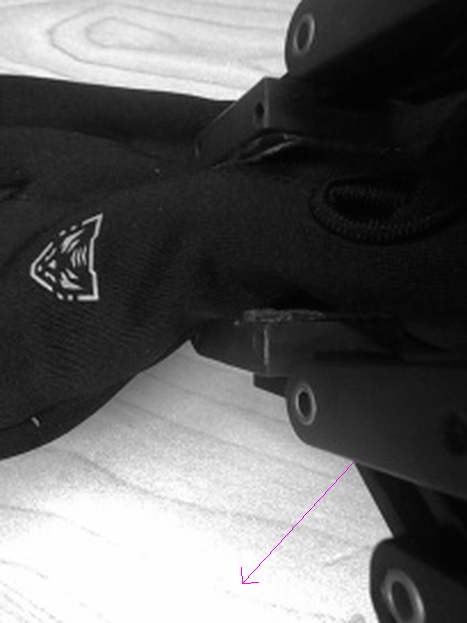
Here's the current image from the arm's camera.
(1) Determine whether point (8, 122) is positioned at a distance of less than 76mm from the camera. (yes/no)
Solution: No
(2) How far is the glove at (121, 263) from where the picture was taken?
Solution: About 88mm
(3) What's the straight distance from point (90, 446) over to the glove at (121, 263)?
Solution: About 54mm
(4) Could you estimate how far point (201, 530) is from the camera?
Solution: About 109mm
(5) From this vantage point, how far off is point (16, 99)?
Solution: About 132mm
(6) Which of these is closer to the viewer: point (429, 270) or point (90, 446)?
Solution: Point (429, 270)
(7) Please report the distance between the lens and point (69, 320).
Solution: About 90mm
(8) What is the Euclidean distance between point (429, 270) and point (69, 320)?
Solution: About 63mm
